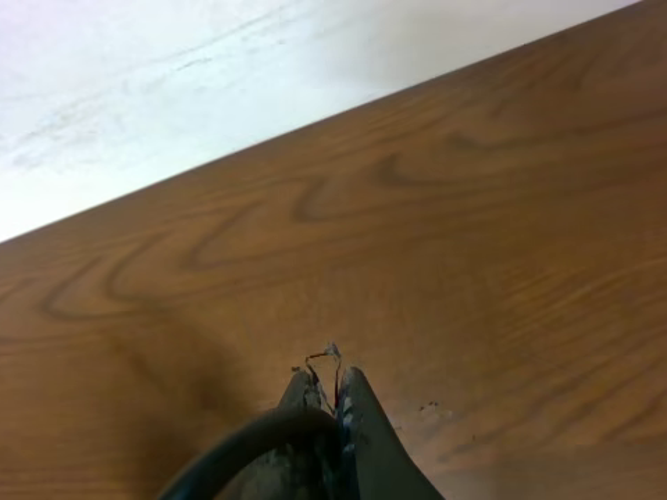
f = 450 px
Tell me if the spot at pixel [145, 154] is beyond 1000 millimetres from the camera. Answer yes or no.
No.

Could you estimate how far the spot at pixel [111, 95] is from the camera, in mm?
370 millimetres.

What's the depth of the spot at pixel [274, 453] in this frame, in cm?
6.2 centimetres.

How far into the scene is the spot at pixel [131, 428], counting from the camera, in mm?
461 millimetres.

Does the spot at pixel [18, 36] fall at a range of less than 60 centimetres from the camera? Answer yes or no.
Yes.

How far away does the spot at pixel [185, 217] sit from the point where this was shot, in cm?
50.0 centimetres.

